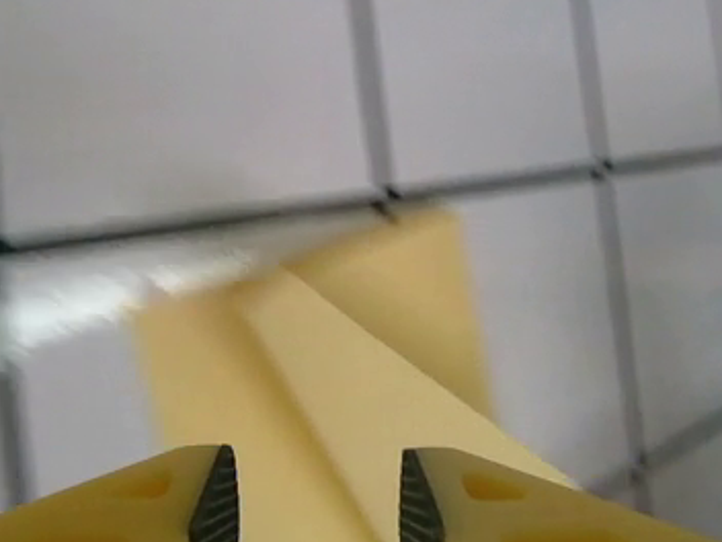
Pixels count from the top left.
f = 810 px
Prompt: Guess how far pixel column 76, row 235 is from the lens. In mm, please. Format: JSON
Response: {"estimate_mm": 154}

Prompt: Guess how far pixel column 87, row 339 is from the lens. In mm, please. Format: JSON
Response: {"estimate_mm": 156}

Prompt: Guess how far pixel column 25, row 368 is from the lens. In mm, please. Format: JSON
Response: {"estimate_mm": 148}

Prompt: Guess how far pixel column 593, row 81 is from the lens. In mm, please. Format: JSON
Response: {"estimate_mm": 271}

